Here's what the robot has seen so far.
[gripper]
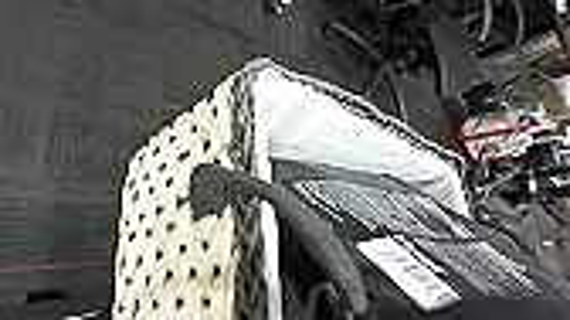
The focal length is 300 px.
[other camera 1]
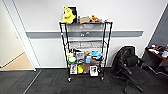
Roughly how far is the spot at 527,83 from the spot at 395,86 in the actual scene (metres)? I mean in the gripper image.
1.52 meters
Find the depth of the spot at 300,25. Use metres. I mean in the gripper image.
1.40 meters
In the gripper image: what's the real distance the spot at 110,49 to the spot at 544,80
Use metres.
2.73 meters
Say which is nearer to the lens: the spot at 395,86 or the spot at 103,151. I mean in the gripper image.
the spot at 103,151
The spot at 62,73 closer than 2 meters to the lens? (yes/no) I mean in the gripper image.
yes
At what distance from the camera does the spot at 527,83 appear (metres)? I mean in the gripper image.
2.34 meters
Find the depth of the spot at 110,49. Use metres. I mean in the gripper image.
0.84 meters
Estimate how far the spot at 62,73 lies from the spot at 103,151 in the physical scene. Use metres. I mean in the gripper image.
0.21 meters
